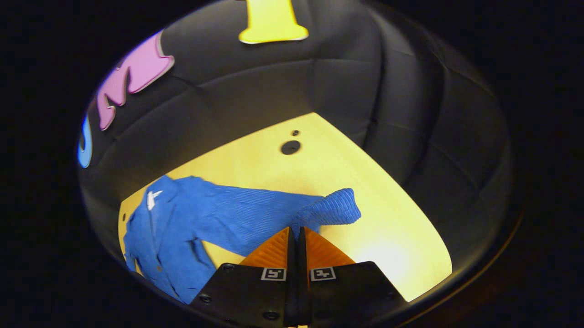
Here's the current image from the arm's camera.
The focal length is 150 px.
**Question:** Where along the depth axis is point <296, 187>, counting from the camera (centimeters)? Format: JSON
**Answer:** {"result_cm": 25.8}

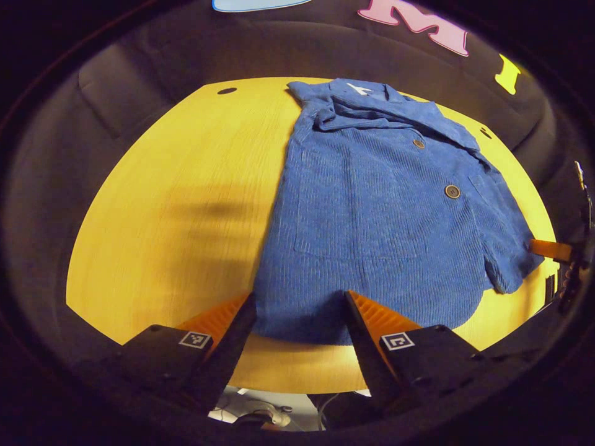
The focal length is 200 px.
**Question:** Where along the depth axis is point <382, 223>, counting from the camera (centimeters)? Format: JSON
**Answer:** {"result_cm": 18.1}

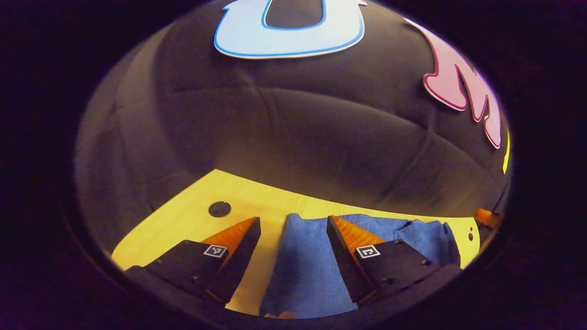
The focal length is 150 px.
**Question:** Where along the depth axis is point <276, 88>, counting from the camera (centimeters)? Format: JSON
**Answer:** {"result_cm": 21.0}

